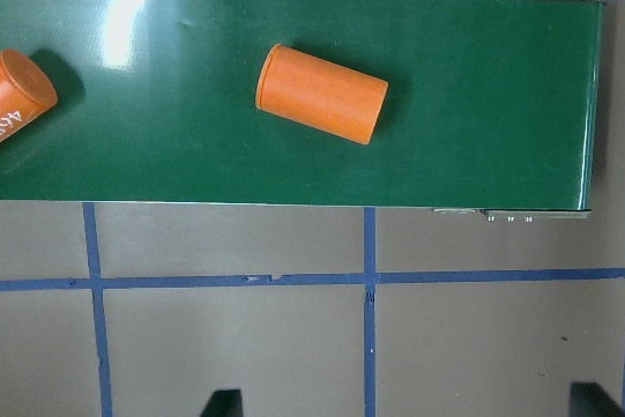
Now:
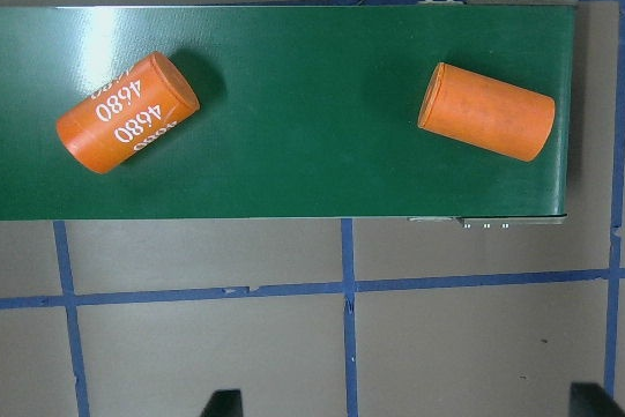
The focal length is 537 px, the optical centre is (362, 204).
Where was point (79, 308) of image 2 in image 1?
[105, 292]
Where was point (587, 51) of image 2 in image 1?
[614, 49]
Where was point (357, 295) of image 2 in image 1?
[378, 286]
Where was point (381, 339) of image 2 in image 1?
[401, 331]
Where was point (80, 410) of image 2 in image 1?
[102, 392]
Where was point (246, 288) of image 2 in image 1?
[269, 276]
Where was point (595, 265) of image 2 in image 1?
[617, 263]
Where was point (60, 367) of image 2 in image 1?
[85, 349]
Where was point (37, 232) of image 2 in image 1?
[68, 214]
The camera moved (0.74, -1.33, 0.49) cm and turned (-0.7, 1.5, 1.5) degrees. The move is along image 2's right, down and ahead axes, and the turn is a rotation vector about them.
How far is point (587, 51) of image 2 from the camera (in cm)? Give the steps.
Same point in image 1: (614, 49)
Lens distortion: small
Without the rotation = (614, 49) rotated by (0.7, -1.5, -1.5) degrees = (594, 37)
Disparity in y = 37 - 51 = -14 px
Pixels from centre = 37 - 204 = -167 px
Depth = (focal length * move down - pixels from centre * move ahead) / disparity = (537 * (-1.33) - (-167) * 0.49) / (-14) = (-714.21 - (-81.83)) / (-14) = -632.38 / (-14) = 45.2 cm
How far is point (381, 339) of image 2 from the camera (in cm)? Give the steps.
Same point in image 1: (401, 331)
Lens distortion: small
Without the rotation = (401, 331) rotated by (0.7, -1.5, -1.5) degrees = (390, 323)
Disparity in y = 323 - 339 = -16 px
Pixels from centre = 323 - 204 = 119 px
Depth = (focal length * move down - pixels from centre * move ahead) / disparity = (537 * (-1.33) - 119 * 0.49) / (-16) = (-714.21 - 58.31) / (-16) = -772.52 / (-16) = 48.3 cm
